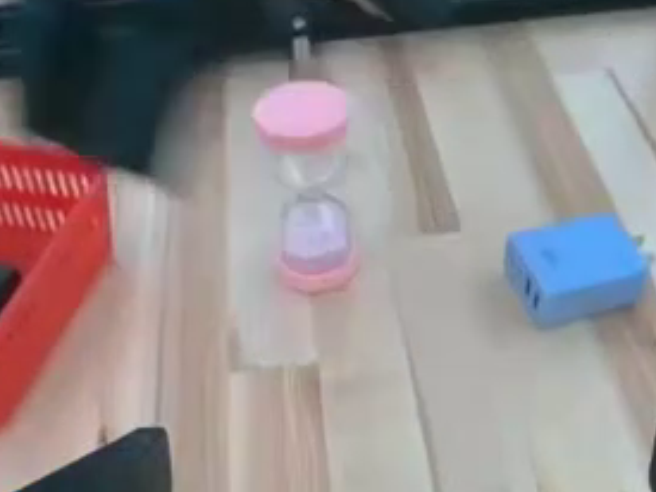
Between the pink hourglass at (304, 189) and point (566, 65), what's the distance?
26.0 centimetres
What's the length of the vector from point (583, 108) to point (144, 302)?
30.6 centimetres
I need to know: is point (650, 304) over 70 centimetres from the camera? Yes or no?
no
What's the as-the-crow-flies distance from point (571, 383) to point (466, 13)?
33.2 centimetres
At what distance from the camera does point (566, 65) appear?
54.7 centimetres
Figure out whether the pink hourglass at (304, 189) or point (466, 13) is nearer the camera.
the pink hourglass at (304, 189)
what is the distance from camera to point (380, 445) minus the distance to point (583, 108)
-17.1 centimetres
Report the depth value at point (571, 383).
35.7 centimetres
